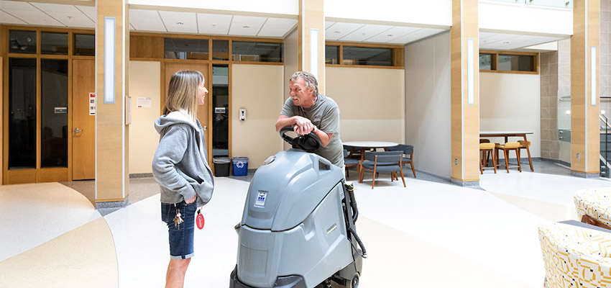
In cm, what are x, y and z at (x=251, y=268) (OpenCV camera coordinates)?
(-23, 54, 158)

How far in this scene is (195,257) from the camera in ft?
10.1

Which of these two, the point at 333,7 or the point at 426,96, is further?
the point at 426,96

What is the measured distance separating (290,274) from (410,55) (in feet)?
25.2

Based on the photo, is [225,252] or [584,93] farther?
[584,93]

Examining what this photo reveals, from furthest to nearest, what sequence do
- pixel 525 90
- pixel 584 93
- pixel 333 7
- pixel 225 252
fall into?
1. pixel 525 90
2. pixel 584 93
3. pixel 333 7
4. pixel 225 252

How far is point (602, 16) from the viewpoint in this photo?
9594mm

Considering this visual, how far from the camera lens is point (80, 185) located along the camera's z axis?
21.6ft

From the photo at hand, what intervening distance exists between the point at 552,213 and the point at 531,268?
210 cm

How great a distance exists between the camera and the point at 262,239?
157 centimetres

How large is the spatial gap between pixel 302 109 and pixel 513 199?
440 cm

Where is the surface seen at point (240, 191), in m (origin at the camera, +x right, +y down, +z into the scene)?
(-1.08, 0.79, 5.95)

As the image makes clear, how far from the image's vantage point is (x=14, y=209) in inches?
188

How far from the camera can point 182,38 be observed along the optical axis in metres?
7.52

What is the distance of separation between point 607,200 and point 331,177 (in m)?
1.50

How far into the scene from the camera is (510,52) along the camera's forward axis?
941 cm

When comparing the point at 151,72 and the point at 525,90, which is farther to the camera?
the point at 525,90

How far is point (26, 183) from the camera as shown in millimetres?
6699

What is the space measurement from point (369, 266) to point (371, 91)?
6.21 m

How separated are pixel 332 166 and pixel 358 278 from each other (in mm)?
686

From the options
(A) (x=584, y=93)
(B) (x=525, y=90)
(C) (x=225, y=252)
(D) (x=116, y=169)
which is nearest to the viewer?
(C) (x=225, y=252)

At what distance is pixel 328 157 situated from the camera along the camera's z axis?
2238 millimetres

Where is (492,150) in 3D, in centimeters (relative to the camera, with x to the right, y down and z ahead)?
(406, 15, 781)
